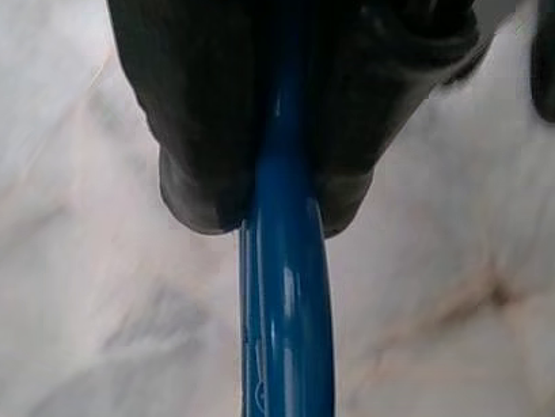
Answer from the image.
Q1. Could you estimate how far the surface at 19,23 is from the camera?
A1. About 63.1 centimetres from the camera.

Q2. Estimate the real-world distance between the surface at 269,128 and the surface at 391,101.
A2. The distance is about 1.6 centimetres.

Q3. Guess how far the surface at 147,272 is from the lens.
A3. I'd say 62.1 centimetres.

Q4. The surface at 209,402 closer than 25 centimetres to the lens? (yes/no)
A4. No.

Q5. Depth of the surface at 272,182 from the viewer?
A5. Somewhere near 7.0 centimetres.

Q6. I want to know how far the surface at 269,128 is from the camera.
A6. Maybe 7.2 centimetres.

